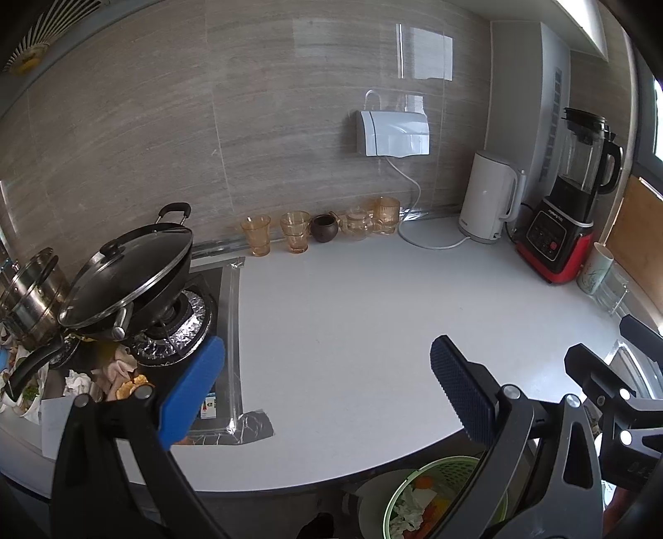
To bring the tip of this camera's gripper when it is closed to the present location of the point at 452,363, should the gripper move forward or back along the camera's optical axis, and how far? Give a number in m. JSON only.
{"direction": "back", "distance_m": 0.042}

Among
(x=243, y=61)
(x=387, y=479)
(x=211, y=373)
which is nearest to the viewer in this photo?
(x=211, y=373)

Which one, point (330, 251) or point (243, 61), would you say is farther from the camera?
point (330, 251)

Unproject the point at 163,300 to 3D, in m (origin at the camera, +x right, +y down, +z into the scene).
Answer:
(-0.251, 0.046, 0.334)

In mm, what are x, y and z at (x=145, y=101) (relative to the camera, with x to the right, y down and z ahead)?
(-405, -378, 365)

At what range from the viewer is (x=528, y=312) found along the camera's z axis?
17.37 inches

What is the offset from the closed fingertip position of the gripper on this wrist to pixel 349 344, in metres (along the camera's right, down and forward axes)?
(0.039, 0.093, 0.296)

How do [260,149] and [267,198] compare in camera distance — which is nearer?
[260,149]

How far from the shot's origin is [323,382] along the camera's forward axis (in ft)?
1.227

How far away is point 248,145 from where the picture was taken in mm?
518

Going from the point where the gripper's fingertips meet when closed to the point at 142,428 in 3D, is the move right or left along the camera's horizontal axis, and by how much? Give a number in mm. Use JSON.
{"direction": "left", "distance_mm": 54}

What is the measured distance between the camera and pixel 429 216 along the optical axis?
0.762 meters

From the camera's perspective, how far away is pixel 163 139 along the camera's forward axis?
1.444ft

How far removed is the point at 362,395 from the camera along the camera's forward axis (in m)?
0.353

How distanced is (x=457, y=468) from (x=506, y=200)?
2.220ft

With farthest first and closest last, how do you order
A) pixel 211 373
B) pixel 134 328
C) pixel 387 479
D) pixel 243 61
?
pixel 387 479 → pixel 243 61 → pixel 134 328 → pixel 211 373

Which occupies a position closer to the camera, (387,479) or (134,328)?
(134,328)

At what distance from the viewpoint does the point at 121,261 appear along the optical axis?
333mm

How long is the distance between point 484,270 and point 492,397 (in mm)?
607

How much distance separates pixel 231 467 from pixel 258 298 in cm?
34.1

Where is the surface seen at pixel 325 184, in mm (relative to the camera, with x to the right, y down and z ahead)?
(-3, -221, 630)

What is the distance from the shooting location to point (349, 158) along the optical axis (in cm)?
60.1

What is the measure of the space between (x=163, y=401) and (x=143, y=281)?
29.4 cm

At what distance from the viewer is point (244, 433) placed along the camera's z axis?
30.4 cm

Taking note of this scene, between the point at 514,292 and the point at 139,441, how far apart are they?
672mm

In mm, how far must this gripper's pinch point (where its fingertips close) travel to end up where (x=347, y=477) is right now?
269

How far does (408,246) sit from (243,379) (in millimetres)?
509
